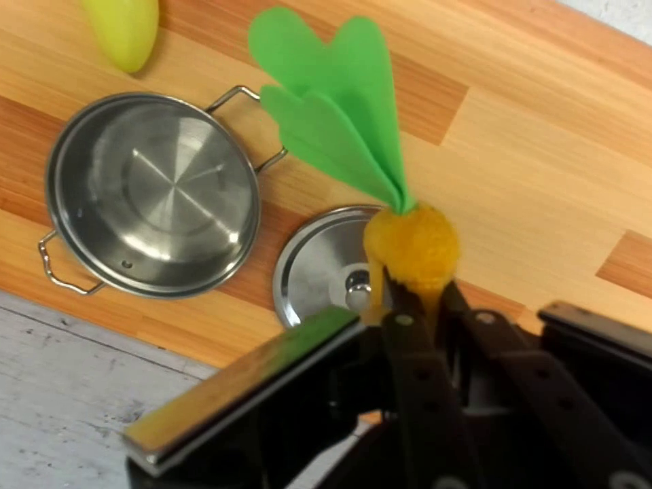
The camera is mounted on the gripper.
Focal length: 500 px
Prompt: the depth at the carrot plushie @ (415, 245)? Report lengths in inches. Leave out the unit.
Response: 6.0

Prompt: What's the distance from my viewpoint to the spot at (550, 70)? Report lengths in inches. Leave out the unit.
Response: 9.1

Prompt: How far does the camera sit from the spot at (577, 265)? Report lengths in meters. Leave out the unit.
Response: 0.268

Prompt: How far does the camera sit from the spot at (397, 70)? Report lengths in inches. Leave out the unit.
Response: 9.3

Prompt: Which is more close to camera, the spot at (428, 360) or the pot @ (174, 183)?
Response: spot at (428, 360)

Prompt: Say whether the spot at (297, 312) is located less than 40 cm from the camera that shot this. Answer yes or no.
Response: Yes.

